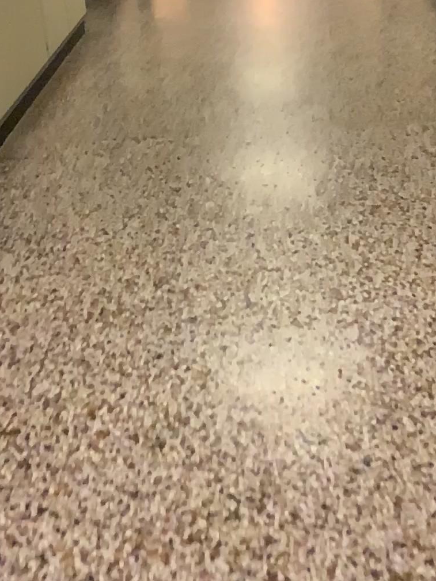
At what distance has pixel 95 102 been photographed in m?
4.82

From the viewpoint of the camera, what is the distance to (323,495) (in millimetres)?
2136

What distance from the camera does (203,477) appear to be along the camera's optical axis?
2.22m

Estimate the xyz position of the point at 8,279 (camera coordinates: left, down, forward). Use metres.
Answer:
(0.72, -0.04, 3.19)

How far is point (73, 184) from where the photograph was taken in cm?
390

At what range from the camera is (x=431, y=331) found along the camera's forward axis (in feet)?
8.87

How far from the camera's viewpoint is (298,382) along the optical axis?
2538mm

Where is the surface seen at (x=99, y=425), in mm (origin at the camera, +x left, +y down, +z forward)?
(309, 352, 2434)

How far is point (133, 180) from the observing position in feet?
12.8

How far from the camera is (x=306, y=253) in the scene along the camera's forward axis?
10.5ft

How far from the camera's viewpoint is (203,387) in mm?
2553
